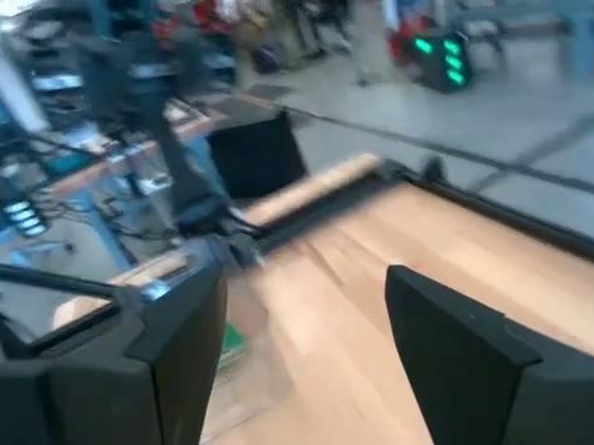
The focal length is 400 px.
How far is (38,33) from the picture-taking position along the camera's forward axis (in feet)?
1.09

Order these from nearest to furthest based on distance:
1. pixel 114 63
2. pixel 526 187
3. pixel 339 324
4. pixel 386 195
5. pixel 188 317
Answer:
pixel 188 317, pixel 114 63, pixel 339 324, pixel 386 195, pixel 526 187

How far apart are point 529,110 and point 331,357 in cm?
296.8

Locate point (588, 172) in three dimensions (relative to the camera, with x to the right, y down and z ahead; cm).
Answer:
(141.8, -24.5, 202.4)

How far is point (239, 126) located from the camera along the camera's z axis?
2539 mm

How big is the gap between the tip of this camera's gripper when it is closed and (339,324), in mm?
419

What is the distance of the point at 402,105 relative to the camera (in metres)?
3.71

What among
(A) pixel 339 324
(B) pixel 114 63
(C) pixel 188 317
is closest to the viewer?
(C) pixel 188 317

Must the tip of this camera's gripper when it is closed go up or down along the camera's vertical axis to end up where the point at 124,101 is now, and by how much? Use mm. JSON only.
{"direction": "up", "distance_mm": 128}

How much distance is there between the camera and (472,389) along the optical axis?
7.0 centimetres

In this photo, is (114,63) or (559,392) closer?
(559,392)

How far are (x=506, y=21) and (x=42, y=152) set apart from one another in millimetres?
3879

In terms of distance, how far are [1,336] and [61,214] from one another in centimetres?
135.6

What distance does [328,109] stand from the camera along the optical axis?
14.187 feet

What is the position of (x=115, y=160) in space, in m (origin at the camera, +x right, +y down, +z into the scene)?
(-0.827, -0.285, 1.748)

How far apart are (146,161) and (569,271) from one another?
5.642 feet

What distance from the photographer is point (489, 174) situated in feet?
7.44

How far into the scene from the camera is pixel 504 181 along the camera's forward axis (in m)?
2.17

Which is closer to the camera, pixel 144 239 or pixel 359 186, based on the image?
pixel 359 186

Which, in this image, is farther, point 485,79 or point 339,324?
point 485,79

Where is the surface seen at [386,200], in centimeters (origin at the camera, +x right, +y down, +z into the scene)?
(15.9, -3.9, 72.7)

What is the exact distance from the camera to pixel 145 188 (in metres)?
2.66

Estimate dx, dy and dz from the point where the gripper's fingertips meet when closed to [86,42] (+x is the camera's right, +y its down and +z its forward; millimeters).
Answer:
(-187, -175, 221)

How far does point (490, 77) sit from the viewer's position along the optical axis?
3619 mm

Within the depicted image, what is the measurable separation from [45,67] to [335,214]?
512 millimetres

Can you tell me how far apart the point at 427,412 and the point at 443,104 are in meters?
3.70

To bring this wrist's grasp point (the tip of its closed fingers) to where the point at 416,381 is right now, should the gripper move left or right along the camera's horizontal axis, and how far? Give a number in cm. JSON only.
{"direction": "right", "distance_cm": 2.4}
